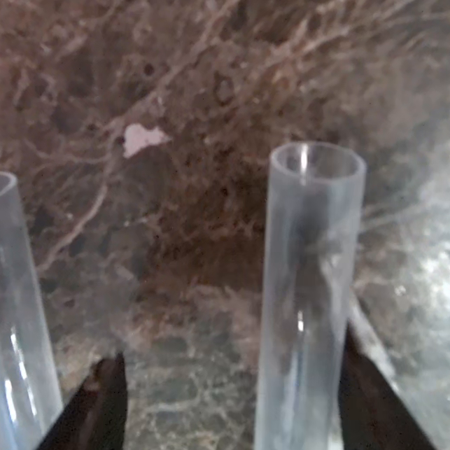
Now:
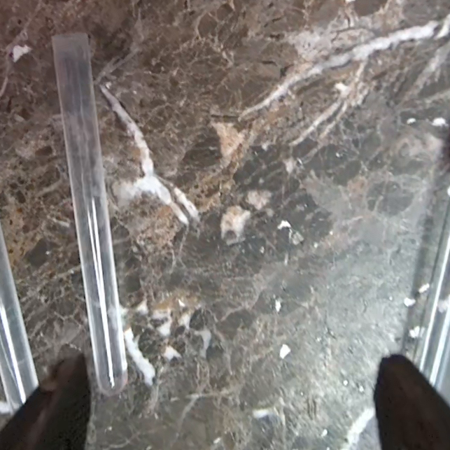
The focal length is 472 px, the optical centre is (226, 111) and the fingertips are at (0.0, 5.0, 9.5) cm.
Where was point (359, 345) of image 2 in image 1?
out of view
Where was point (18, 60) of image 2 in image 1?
[135, 156]
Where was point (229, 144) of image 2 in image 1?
out of view
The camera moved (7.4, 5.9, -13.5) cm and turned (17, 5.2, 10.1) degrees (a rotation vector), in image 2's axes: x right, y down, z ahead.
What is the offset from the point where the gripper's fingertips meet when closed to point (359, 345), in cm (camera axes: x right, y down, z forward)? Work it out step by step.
In image 1: out of view, so can't triangulate
Estimated depth ≈ 21.2 cm
Right of the camera ≈ 6.0 cm
Down from the camera ≈ 9.9 cm
From the fingertips = (right, down, depth) - fingertips = (6.0, 9.9, 21.2) - (0.0, 5.0, 9.5) = (6.0, 4.9, 11.7) cm
Between the fingers? no
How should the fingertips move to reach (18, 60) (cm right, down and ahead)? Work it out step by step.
In image 1: (135, 156)
Lens distortion: small
With the camera's turn undone = (135, 156) rotated by (-17, -5.2, -10.1) degrees = (104, 330)
Parallax in y = 330 - 60 = 270 px
Pixels from centre = 330 - 111 = 219 px
Depth = (focal length × move down - pixels from centre × move ahead) / parallax = (472 × 5.9 - 219 × (-13.5)) / 270 = (2784.8 - (-2956.5)) / 270 = 5741.3 / 270 = 21.3 cm
Right of the camera ≈ -9.4 cm
Down from the camera ≈ -2.1 cm
From the fingertips = (right, down, depth) - fingertips = (-9.4, -2.1, 21.3) - (0.0, 5.0, 9.5) = (-9.4, -7.1, 11.8) cm
Between the fingers? no
